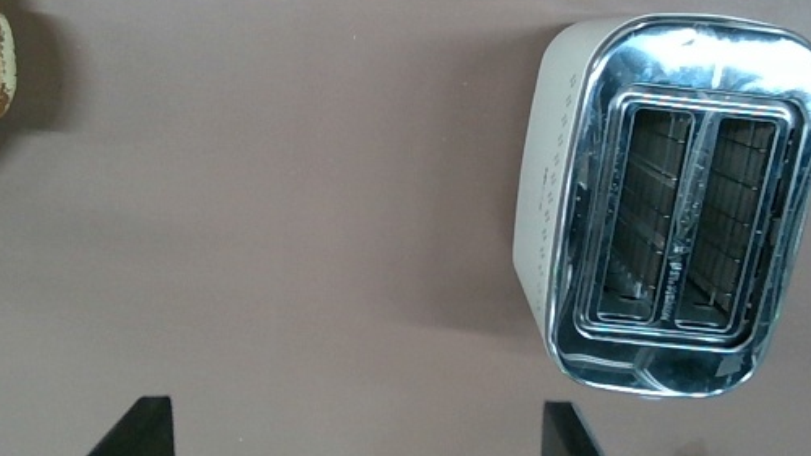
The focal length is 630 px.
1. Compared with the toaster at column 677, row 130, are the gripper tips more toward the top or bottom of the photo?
The gripper tips are closer to the bottom edge than the toaster at column 677, row 130.
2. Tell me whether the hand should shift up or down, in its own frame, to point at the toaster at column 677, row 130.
Move up.
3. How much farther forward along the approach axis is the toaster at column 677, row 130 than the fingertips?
25.2 centimeters forward.
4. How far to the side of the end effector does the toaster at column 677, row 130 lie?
19.1 centimeters to the right, approximately.
